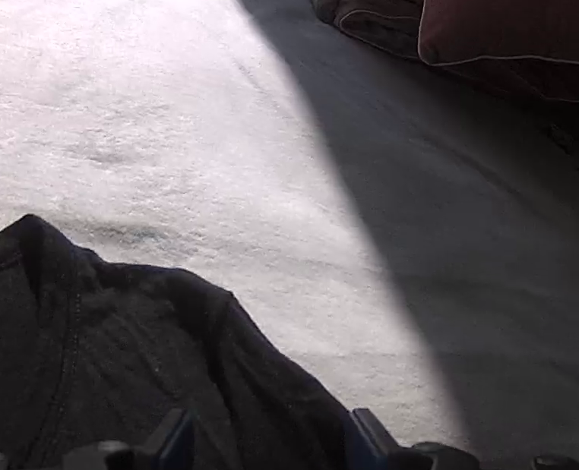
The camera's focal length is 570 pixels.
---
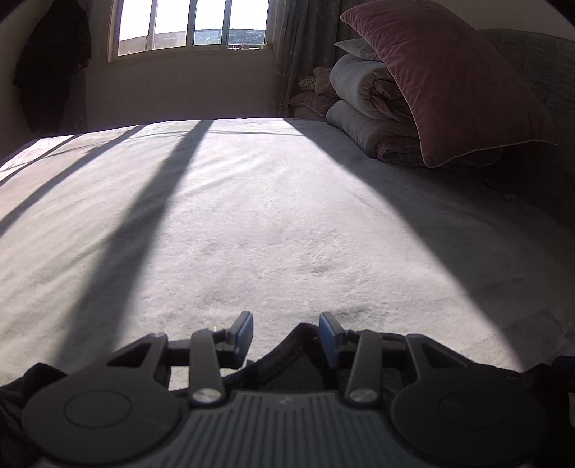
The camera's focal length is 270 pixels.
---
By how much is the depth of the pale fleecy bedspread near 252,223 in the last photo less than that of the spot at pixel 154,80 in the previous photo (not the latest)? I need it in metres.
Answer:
0.059
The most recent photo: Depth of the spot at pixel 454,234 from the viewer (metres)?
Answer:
0.325
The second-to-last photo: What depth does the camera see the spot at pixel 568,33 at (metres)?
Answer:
0.547
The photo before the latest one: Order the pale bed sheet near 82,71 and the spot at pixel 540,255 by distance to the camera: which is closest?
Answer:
pale bed sheet near 82,71
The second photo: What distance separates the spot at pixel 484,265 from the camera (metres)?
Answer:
0.267
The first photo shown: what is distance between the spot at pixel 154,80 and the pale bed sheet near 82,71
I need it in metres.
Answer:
0.049
